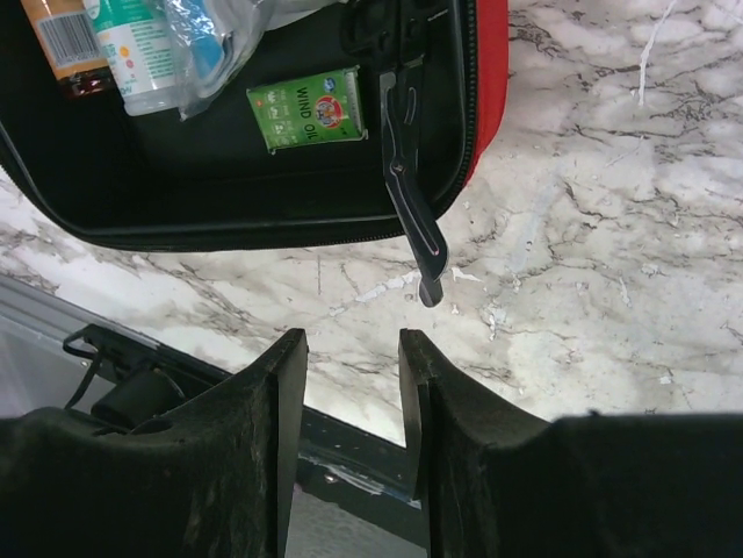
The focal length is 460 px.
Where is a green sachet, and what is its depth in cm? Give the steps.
Position in the image: (316, 109)
Opposite edges: (301, 79), (311, 143)
Size in the image = √((311 − 301)² + (143 − 79)²) = 65 px
True size ≈ 3.0 cm
Depth = focal length × true size ÷ size in the image = 460 × 3.0 ÷ 65 = 21.2 cm
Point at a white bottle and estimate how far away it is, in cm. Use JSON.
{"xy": [132, 29], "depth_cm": 21.5}
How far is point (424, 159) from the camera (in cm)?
22.8
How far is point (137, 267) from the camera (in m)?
0.387
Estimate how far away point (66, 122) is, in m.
0.262
